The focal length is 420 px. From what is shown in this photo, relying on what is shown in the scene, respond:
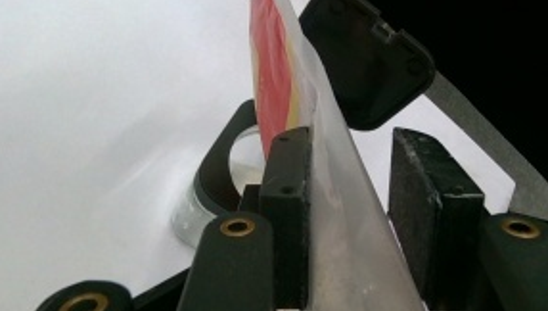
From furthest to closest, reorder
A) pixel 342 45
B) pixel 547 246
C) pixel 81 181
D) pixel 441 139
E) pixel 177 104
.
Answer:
pixel 441 139
pixel 177 104
pixel 81 181
pixel 342 45
pixel 547 246

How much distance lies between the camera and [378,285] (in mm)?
74

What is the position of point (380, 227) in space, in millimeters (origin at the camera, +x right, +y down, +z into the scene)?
(21, 14, 82)

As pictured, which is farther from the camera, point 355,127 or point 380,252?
point 355,127

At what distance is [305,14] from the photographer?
20.3 centimetres

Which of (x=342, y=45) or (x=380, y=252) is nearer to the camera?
(x=380, y=252)

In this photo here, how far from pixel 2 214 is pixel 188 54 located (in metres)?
0.17

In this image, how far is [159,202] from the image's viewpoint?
0.28 metres

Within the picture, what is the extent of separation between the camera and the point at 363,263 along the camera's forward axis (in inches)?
3.04

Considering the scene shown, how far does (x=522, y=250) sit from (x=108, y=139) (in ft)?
0.88

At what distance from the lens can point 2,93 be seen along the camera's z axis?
0.27 meters

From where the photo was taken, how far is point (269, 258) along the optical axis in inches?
2.61

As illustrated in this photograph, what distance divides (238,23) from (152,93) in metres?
0.11

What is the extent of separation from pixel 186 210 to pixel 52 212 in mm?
76

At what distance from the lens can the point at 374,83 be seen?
0.21 m

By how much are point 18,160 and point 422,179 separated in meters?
0.25

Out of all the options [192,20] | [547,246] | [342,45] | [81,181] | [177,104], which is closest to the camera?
[547,246]

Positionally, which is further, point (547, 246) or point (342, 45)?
point (342, 45)

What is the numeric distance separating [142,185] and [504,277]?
0.825 ft

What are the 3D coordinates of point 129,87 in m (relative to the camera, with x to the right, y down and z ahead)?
(-0.103, -0.049, 0.308)

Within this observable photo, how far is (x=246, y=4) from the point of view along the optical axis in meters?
0.38

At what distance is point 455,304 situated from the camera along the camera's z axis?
0.08 meters

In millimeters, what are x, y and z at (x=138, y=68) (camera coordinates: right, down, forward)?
(-99, -64, 316)
